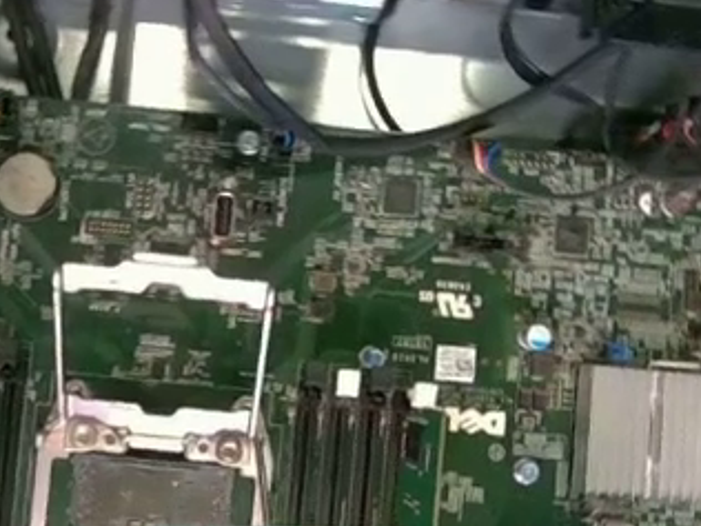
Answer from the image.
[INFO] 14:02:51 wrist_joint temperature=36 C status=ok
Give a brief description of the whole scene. A green computer circuit board covered in small components is seen from above, with a metal-framed processor socket at the lower left and dark slots beside it. Black cables run across the top in front of a shiny metal surface, and a grey finned block sits at the right edge.
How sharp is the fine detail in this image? The image is rather soft and blurry, so most of the tiny printed text can't be read.
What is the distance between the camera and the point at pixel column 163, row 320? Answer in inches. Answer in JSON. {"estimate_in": 11.1}
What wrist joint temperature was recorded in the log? The log recorded a wrist joint temperature of 36 C.
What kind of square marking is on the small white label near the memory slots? It has a small black-and-white matrix code that looks like a QR code.
